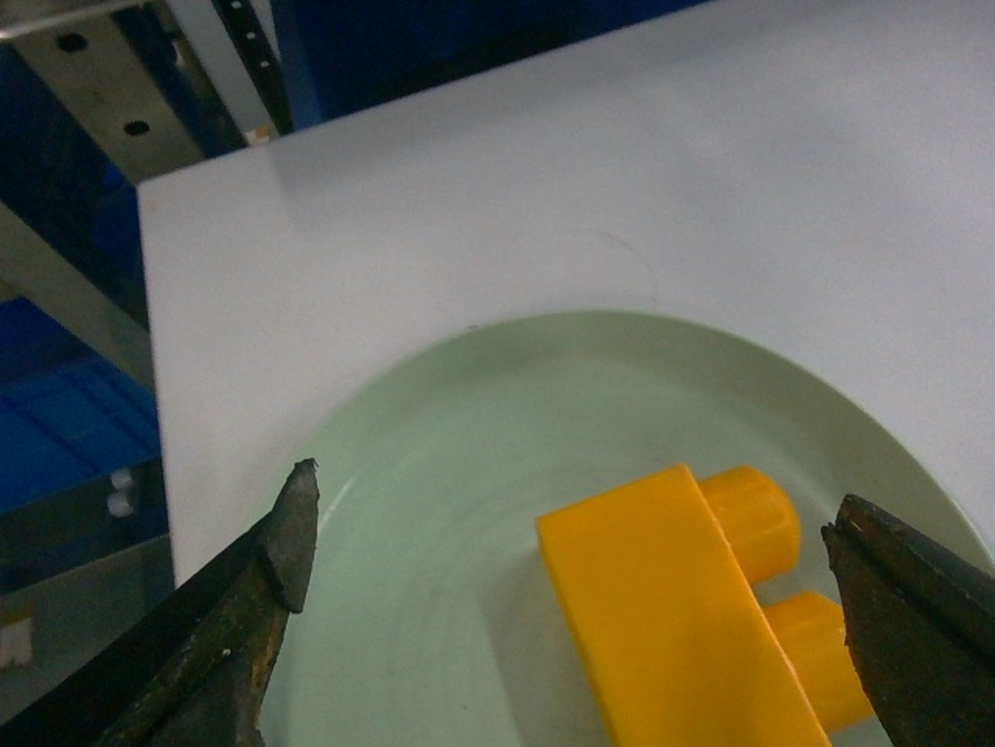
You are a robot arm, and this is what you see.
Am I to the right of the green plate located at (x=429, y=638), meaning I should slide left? yes
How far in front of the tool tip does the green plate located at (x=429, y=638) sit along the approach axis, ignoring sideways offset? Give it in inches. 1.1 in
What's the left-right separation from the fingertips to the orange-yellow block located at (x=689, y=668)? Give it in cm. 2.6 cm right
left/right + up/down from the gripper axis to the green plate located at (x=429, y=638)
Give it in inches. 1.1 in left / 2.5 in down
